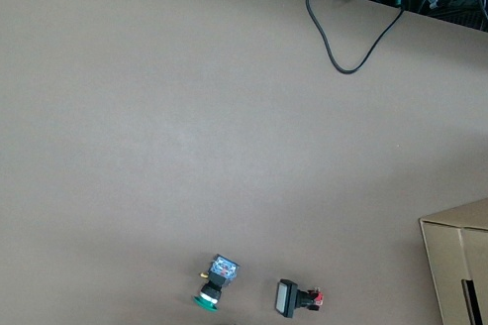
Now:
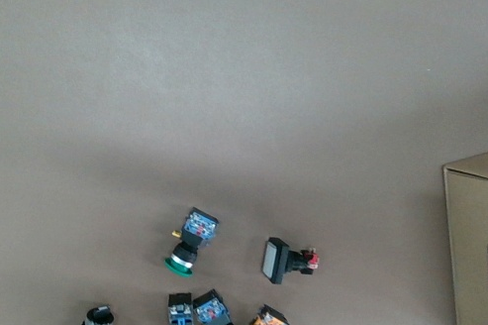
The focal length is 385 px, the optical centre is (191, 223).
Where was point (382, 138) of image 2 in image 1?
[367, 197]
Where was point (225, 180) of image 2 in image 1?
[243, 232]
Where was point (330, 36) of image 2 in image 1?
[320, 122]
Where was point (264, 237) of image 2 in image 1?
[277, 279]
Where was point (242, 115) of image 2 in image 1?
[255, 180]
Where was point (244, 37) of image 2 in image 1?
[255, 123]
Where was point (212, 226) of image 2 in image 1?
[233, 268]
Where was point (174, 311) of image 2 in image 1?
out of view
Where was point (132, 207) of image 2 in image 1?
[167, 254]
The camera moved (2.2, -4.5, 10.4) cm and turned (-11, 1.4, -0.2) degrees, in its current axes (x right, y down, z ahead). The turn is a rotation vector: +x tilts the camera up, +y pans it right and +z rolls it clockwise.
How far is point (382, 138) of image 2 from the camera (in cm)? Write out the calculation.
Match in image 1: (367, 197)
Lens distortion: small
Without the rotation = (367, 197) rotated by (11, -1.4, 0.2) degrees = (361, 122)
Parallax in x = 361 - 382 = -21 px
Pixels from centre = 361 - 191 = 170 px
Depth = (focal length * move right - pixels from centre * move ahead) / parallax = (385 * 2.2 - 170 * 10.4) / (-21) = (847 - 1768) / (-21) = -921 / (-21) = 43.9 cm
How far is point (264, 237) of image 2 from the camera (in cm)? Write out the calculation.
Match in image 1: (277, 279)
Lens distortion: small
Without the rotation = (277, 279) rotated by (11, -1.4, 0.2) degrees = (266, 205)
Parallax in y = 205 - 237 = -32 px
Pixels from centre = 205 - 223 = -18 px
Depth = (focal length * move down - pixels from centre * move ahead) / parallax = (385 * (-4.5) - (-18) * 10.4) / (-32) = (-1732.5 - (-187.2)) / (-32) = -1545.3 / (-32) = 48.3 cm
